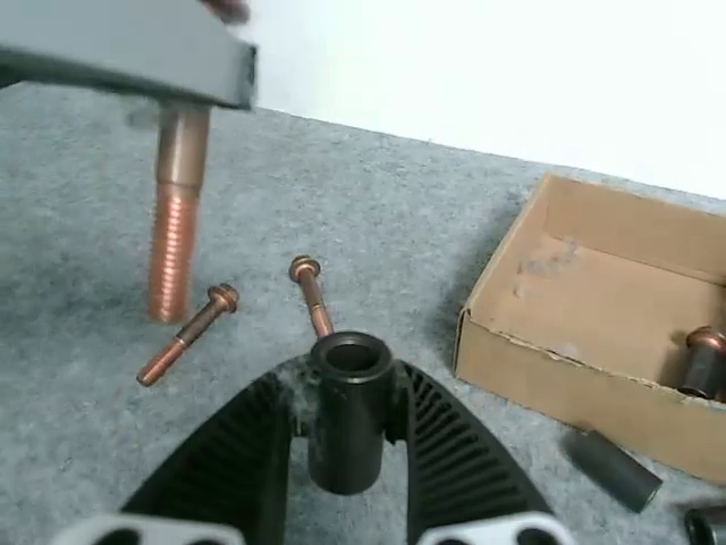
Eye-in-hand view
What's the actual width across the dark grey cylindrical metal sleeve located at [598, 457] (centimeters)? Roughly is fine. About 2 centimeters
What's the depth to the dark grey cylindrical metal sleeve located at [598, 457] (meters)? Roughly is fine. About 0.23 meters
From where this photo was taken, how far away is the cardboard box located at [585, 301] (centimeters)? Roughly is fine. About 32 centimeters
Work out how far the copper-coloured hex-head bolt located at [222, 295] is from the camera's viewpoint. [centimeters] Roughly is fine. About 32 centimeters
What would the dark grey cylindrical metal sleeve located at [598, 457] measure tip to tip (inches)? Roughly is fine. About 2 inches
